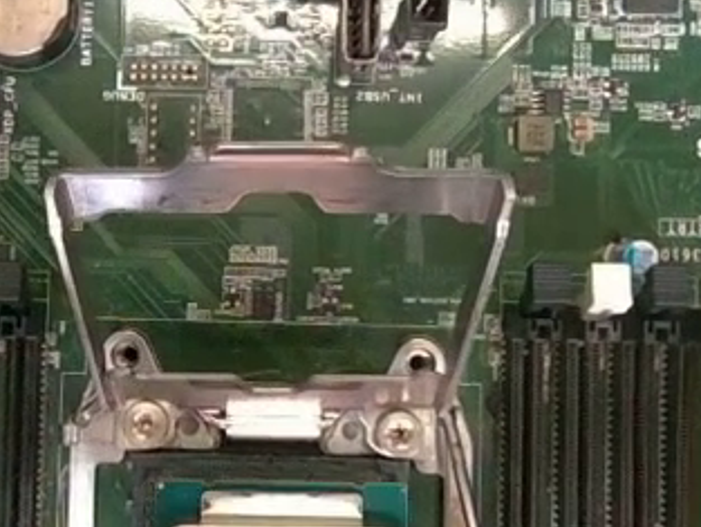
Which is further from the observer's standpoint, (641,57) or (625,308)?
(641,57)

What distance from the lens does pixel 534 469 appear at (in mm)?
172

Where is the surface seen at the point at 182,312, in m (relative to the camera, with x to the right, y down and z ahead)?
(-0.032, 0.009, 0.168)

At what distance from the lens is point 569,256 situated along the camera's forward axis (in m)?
0.177

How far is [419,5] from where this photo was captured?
0.168m

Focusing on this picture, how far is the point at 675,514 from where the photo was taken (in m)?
0.172

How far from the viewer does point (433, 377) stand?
0.171m

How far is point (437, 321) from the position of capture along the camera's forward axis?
0.568 feet

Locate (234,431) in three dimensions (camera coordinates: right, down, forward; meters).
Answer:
(-0.022, 0.031, 0.162)

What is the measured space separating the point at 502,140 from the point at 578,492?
6.8 centimetres

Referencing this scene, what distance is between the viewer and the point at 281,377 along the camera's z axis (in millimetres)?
169

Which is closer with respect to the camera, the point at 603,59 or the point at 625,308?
the point at 625,308

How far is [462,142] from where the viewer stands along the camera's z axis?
176mm

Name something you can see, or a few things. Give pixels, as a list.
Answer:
- cpu cover (276,178)

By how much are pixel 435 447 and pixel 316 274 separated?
0.039 m

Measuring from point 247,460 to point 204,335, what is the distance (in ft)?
0.082
